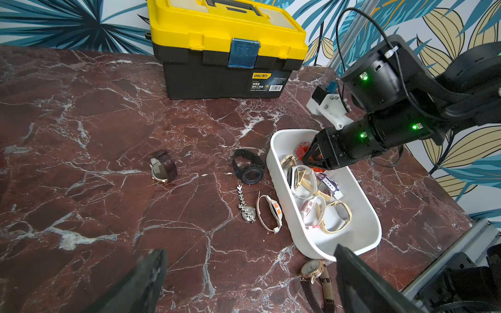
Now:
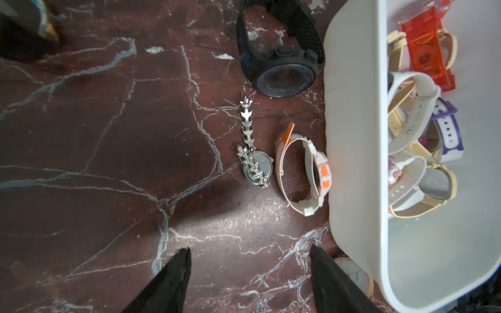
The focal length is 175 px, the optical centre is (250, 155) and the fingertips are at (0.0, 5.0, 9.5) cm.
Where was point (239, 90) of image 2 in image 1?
[236, 184]
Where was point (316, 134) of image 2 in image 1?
[273, 197]
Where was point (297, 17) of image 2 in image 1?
[253, 157]
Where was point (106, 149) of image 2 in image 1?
[186, 211]
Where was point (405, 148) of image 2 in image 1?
[316, 195]
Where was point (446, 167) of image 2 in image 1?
[341, 201]
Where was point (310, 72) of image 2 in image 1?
[260, 171]
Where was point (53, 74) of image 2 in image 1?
[171, 186]
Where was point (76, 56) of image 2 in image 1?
[179, 180]
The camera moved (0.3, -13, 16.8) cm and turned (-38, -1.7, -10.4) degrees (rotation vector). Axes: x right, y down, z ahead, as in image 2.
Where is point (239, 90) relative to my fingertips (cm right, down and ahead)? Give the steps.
Match in image 1: (236, 184)
Lens distortion: small, but non-square pixels can throw off triangulation
Depth ≈ 14.3 cm
Right of the camera ≈ -0.8 cm
Down from the camera ≈ -5.0 cm
From the fingertips = (right, down, depth) - fingertips = (-0.8, -5.0, 14.3) - (0.0, 5.0, 9.5) = (-0.8, -10.0, 4.8) cm
Would closing now pinch that exact spot? no
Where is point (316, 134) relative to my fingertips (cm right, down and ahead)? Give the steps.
Match in image 1: (273, 197)
Lens distortion: small, but non-square pixels can throw off triangulation
Depth ≈ 16.7 cm
Right of the camera = (x - centre x) · depth / focal length = (316 - 250) · 16.7 / 175 = 6.3 cm
Down from the camera = (y - centre y) · depth / focal length = (134 - 155) · 16.7 / 175 = -2.0 cm
From the fingertips = (right, down, depth) - fingertips = (6.3, -2.0, 16.7) - (0.0, 5.0, 9.5) = (6.3, -7.0, 7.2) cm
Would closing now pinch that exact spot? no
